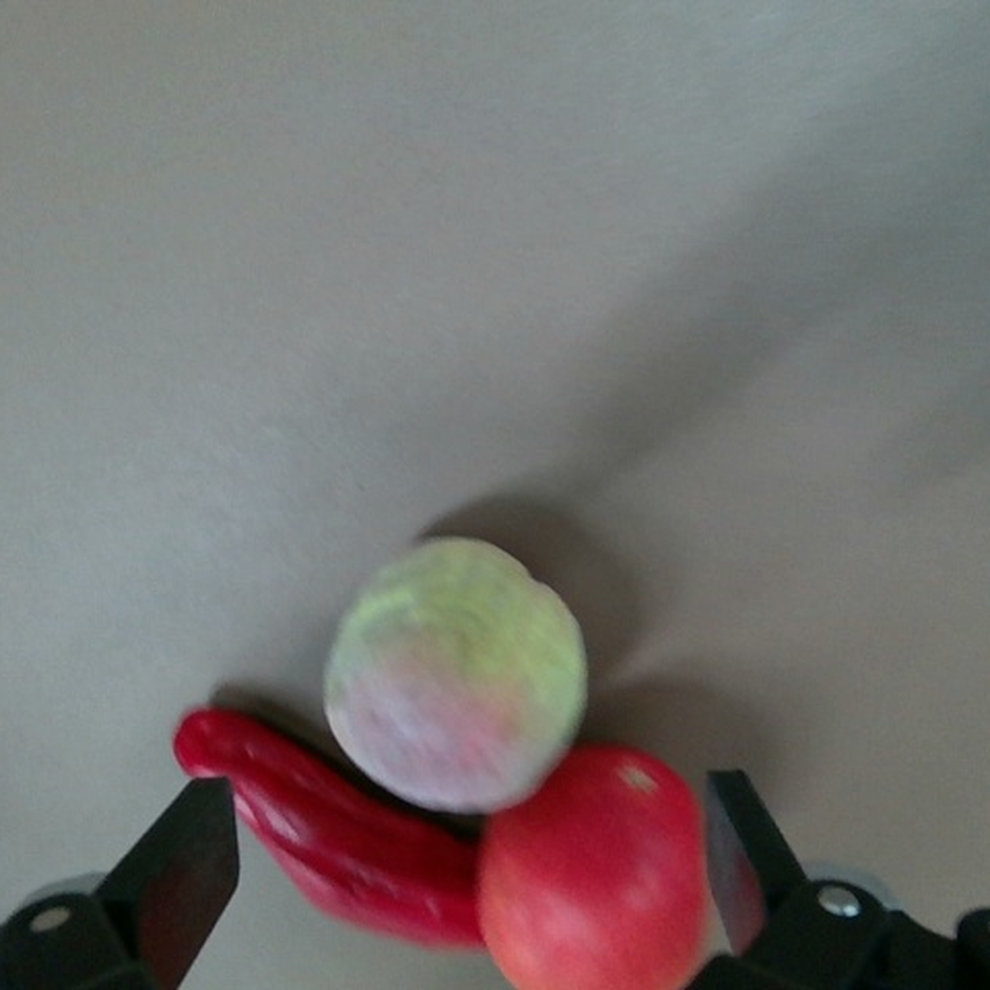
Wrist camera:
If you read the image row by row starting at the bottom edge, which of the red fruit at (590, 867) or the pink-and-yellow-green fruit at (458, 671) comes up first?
The red fruit.
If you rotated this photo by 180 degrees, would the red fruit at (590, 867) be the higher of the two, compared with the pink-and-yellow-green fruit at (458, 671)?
Yes.
